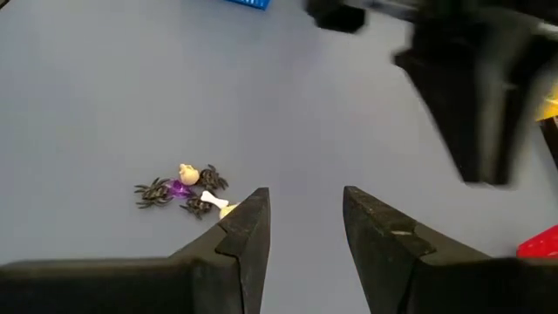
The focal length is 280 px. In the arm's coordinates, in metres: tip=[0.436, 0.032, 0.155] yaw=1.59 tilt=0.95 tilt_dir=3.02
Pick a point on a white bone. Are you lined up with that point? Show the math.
White bone: pixel (213, 200)
Where the gripper would land, going straight down: (255, 277)
Gap right in the picture ≈ -0.042 m
Gap up in the picture ≈ 0.063 m
Picture right, in the arm's axes = (cos(yaw), sin(yaw)) = (cos(1.59), sin(1.59)) = (-0.019, 1.000)
Picture up, in the arm's axes = (-sin(yaw), cos(yaw)) = (-1.000, -0.019)
Move = gap right × picture right + gap up × picture up = -0.042 × (-0.019, 1.000) + 0.063 × (-1.000, -0.019) = (-0.062, -0.043) m
Goal = tip + move = (0.436, 0.032) + (-0.062, -0.043) = (0.374, -0.011) m
Distance to move = √((-0.062)² + (-0.043)²) = 0.075 m
Lined up (within 0.02 m)? 0.075 ≥ 0.02, so no
